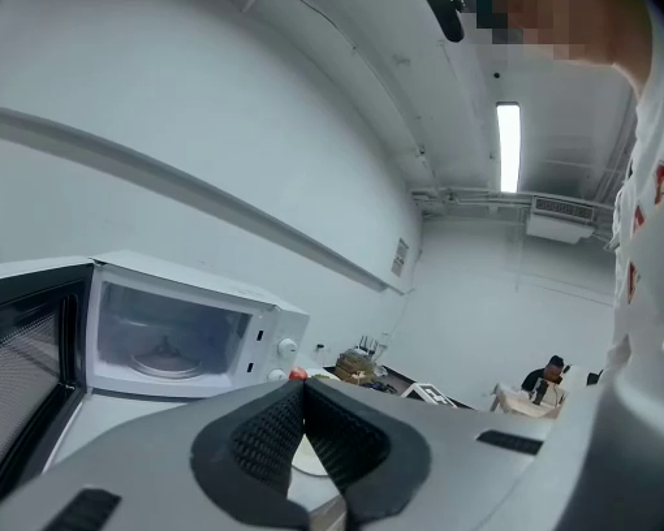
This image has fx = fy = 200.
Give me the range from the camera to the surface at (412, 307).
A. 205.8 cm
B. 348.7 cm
B
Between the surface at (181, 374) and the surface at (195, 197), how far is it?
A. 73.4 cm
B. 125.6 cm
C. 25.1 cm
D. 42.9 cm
B
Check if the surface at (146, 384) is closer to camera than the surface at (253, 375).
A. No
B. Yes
B
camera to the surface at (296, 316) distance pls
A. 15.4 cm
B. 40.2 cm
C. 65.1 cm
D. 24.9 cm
B
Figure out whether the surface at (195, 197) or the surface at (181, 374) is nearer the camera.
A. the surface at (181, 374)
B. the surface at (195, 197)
A
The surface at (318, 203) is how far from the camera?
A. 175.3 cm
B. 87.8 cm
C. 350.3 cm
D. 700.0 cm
A
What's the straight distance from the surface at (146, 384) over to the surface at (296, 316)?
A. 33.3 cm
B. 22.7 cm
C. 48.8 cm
A
